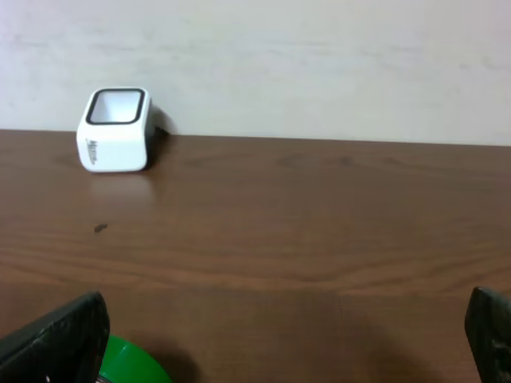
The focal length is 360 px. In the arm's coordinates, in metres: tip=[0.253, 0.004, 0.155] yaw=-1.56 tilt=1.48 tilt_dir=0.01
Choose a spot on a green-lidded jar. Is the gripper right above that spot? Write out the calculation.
Green-lidded jar: pixel (131, 370)
Where the gripper would land: below the image
Gap right in the image ≈ -0.079 m
Gap up in the image ≈ 0.053 m
Image right, in the arm's axes = (cos(yaw), sin(yaw)) = (cos(-1.56), sin(-1.56)) = (0.011, -1.000)
Image up, in the arm's axes = (-sin(yaw), cos(yaw)) = (1.000, 0.011)
Move = gap right × image right + gap up × image up = -0.079 × (0.011, -1.000) + 0.053 × (1.000, 0.011) = (0.052, 0.080) m
Target = tip + move = (0.253, 0.004) + (0.052, 0.080) = (0.305, 0.084) m
Distance to move = √(0.052² + 0.080²) = 0.095 m
Lined up (within 0.02 m)? 0.095 ≥ 0.02, so no
